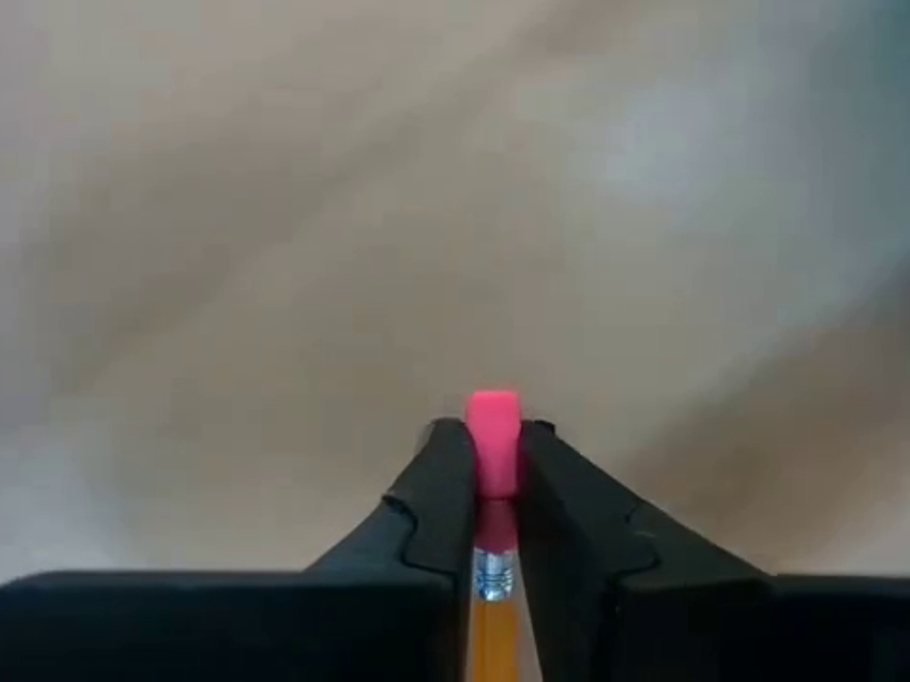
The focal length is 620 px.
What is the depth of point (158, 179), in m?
0.097
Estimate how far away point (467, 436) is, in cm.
9.8
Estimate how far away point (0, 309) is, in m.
0.099
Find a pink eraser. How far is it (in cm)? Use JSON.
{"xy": [491, 408], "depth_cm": 10.1}
